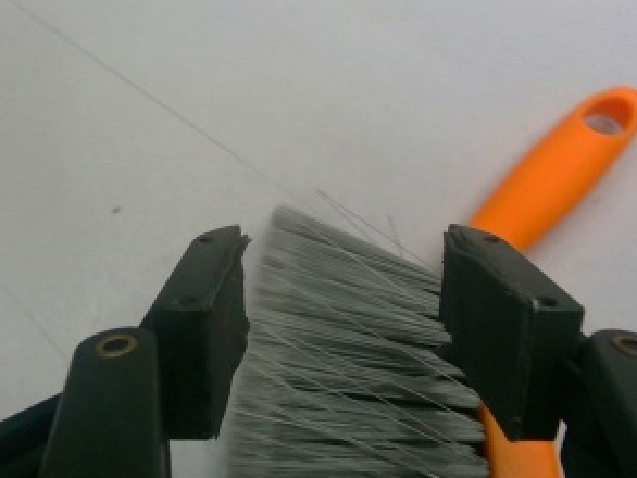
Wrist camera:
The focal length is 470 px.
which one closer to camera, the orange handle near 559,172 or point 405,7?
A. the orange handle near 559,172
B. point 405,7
A
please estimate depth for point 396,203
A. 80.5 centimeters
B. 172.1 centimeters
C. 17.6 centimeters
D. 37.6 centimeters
C
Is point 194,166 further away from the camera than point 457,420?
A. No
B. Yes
B
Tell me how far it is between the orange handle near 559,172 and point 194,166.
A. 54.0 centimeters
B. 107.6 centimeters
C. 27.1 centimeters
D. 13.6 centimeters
D
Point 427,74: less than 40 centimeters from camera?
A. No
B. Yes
B
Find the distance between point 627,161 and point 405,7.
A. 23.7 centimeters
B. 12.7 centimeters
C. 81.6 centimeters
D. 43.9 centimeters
B
